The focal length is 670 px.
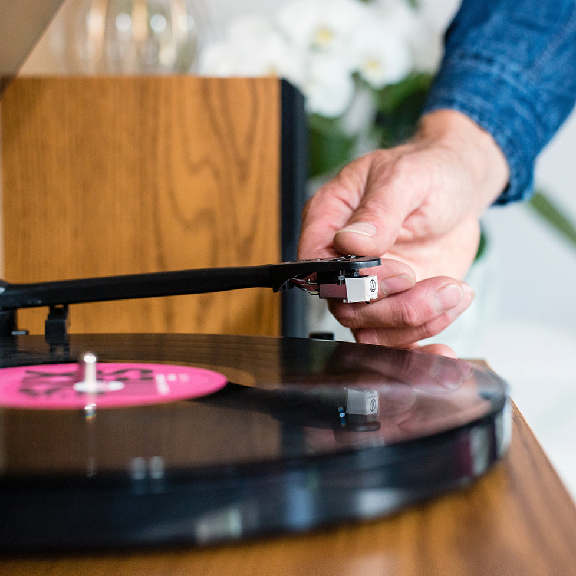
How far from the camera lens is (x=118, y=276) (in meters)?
0.53

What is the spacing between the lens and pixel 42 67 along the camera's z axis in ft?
3.43

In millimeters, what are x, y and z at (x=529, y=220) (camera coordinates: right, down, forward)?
(518, -144, 1431)

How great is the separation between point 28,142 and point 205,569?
2.54 feet

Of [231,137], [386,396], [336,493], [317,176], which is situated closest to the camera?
[336,493]

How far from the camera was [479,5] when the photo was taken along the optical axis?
101 centimetres

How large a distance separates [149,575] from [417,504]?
0.33 feet

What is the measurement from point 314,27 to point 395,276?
0.72 m

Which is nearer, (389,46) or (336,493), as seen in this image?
(336,493)

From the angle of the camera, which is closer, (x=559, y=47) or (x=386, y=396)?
(x=386, y=396)

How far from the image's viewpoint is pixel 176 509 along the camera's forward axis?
20cm

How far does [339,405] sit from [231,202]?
0.58 m

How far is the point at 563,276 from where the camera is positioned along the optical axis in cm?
144

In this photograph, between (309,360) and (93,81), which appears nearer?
(309,360)

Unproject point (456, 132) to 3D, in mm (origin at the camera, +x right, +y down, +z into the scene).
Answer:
(217, -201, 864)

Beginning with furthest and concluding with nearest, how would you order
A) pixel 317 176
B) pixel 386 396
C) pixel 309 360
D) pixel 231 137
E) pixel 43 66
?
pixel 317 176 → pixel 43 66 → pixel 231 137 → pixel 309 360 → pixel 386 396

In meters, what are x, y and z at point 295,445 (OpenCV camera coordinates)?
(0.00, 0.06, 0.24)

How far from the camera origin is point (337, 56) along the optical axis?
44.3 inches

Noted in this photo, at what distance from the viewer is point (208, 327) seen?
0.86 meters

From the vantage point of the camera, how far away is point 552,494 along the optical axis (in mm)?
268

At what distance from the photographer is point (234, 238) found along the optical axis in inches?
33.6

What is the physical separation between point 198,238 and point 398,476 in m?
0.66

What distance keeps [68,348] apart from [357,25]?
0.86 meters
